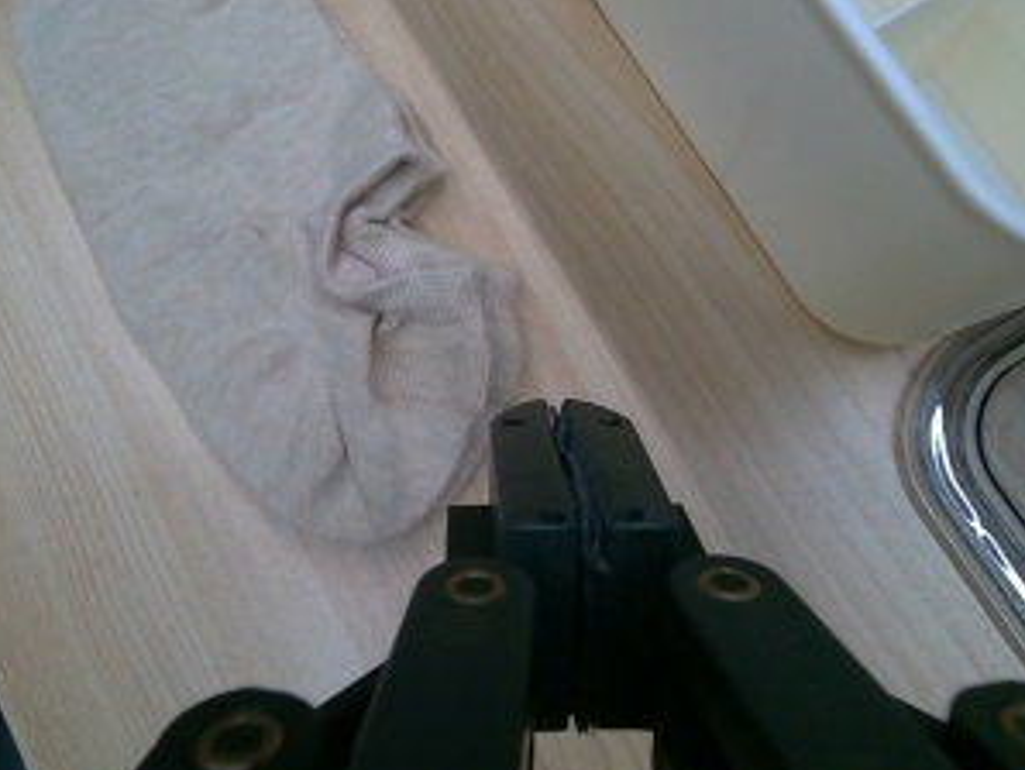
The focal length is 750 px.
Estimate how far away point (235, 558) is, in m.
0.18
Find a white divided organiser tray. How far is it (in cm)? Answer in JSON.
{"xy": [923, 194], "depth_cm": 10.9}
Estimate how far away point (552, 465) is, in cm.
7.5
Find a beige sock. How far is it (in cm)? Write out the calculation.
Pixel: (321, 331)
Edges: (125, 322), (411, 132)
Size in the image = sqrt((411 - 125)^2 + (322 - 132)^2) = 343 px
Real size: about 8.7 cm
Distance = focal length * real size / size in the image = 750 * 8.7 / 343 = 19.0 cm
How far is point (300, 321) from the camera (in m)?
0.18
